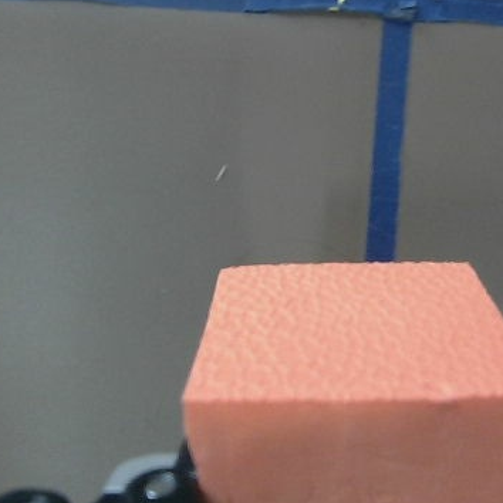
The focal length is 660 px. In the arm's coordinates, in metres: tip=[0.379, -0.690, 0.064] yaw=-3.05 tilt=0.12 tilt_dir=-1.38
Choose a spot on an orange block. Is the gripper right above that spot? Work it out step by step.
Orange block: pixel (357, 388)
Going straight down, the gripper lands at: (340, 349)
Offset right in the picture ≈ -0.001 m
Offset up in the picture ≈ 0.023 m (as if seen from straight overhead; perspective puts the point's pixel below the landing spot)
Picture right, in the arm's axes = (cos(yaw), sin(yaw)) = (cos(-3.05), sin(-3.05)) = (-0.996, -0.091)
Picture up, in the arm's axes = (-sin(yaw), cos(yaw)) = (0.091, -0.996)
Move = offset right × picture right + offset up × picture up = -0.001 × (-0.996, -0.091) + 0.023 × (0.091, -0.996) = (0.003, -0.023) m
Target = tip + move = (0.379, -0.690) + (0.003, -0.023) = (0.382, -0.713) m
Distance to move = √(0.003² + (-0.023)²) = 0.023 m
Lined up (within 0.02 m)? 0.023 ≥ 0.02, so no
